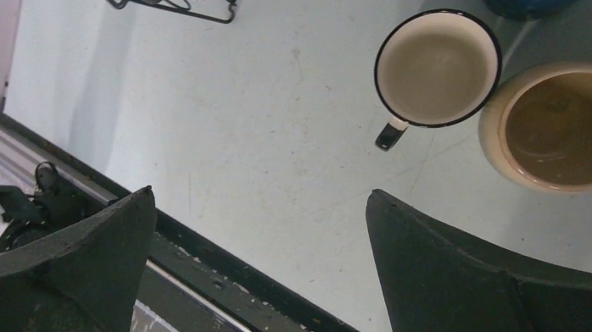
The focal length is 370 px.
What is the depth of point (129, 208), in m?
0.118
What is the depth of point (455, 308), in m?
0.080
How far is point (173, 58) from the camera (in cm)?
49.2
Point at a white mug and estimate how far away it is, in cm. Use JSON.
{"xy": [437, 71], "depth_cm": 35.3}
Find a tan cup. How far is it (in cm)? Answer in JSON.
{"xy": [550, 126], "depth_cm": 32.2}
